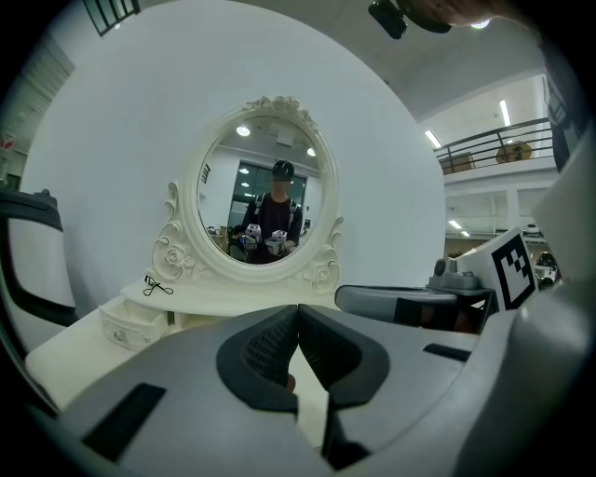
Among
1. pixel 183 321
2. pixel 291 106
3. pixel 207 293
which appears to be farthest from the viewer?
pixel 291 106

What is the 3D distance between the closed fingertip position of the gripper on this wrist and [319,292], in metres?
0.451

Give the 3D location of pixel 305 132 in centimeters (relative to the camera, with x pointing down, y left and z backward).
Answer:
(-42.4, -3.8, -49.9)

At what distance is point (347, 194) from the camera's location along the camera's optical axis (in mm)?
556

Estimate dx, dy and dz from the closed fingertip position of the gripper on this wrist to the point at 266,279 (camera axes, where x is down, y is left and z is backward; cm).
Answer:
(8.9, 10.6, -33.9)

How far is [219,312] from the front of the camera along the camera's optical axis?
0.308 metres

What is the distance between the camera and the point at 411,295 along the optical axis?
0.289 feet

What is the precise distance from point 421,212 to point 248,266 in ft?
3.732

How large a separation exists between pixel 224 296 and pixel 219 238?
193 mm

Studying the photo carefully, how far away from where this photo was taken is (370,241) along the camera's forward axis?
61.2 cm

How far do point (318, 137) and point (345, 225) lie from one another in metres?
0.377

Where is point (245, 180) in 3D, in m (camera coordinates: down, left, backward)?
(-0.200, 0.181, -0.464)

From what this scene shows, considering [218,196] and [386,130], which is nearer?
[218,196]

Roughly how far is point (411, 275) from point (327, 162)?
890 millimetres

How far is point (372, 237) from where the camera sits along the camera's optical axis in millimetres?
614

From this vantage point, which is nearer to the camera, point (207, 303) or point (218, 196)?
point (207, 303)

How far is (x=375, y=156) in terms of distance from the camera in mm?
620

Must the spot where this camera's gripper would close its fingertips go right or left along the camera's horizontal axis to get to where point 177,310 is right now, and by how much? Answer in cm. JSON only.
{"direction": "left", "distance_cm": 29.9}

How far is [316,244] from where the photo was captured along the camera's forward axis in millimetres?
508

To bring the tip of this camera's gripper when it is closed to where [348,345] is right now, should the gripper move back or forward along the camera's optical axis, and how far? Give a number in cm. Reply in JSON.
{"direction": "back", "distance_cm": 5.6}

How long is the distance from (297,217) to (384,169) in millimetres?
560

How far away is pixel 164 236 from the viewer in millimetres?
351

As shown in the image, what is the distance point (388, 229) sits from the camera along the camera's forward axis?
2.170 ft

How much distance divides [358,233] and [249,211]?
0.451 metres

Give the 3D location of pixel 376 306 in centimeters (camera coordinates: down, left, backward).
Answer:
(5.8, -6.6, -10.0)

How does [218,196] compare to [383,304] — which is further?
[218,196]

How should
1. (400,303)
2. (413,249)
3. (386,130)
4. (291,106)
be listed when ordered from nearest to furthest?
(400,303) < (291,106) < (386,130) < (413,249)
